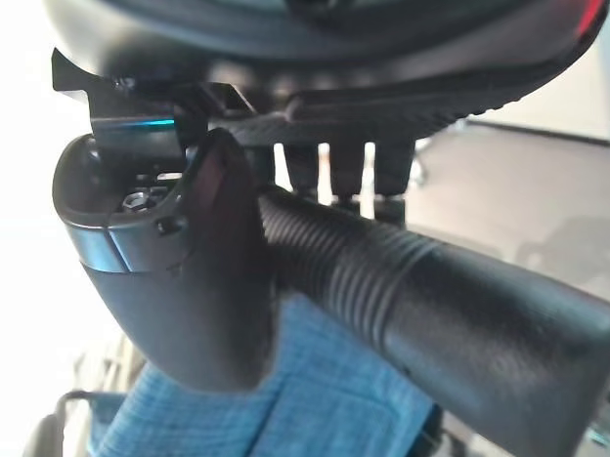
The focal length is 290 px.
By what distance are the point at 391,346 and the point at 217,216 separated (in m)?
0.047

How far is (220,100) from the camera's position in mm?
68

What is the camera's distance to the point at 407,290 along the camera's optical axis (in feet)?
0.210

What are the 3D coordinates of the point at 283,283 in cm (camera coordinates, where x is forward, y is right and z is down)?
(9.0, -0.6, 1.7)

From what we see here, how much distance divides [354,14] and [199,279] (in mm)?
53

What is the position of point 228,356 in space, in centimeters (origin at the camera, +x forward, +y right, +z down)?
(7.5, -2.0, 3.3)

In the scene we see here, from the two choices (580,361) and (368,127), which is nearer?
(580,361)

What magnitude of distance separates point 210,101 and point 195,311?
1.82 inches

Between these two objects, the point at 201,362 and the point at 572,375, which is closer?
the point at 572,375

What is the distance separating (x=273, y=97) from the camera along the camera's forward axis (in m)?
0.061

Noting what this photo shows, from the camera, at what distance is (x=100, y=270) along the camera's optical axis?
0.184ft

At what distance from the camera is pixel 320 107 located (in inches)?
2.46

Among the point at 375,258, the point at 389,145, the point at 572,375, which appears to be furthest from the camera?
the point at 389,145

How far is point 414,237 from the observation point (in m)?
0.074

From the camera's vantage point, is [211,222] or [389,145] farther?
[389,145]

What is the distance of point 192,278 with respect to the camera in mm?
60

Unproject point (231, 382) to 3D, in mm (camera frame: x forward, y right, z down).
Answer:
(80, -20, 43)

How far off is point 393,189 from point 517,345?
0.268ft

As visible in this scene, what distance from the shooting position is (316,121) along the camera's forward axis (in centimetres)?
7.2

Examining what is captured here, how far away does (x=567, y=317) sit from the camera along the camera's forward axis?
0.052 metres

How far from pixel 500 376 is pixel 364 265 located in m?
0.033

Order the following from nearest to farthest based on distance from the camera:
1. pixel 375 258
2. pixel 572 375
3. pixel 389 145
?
1. pixel 572 375
2. pixel 375 258
3. pixel 389 145

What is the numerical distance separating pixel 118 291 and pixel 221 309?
21 millimetres
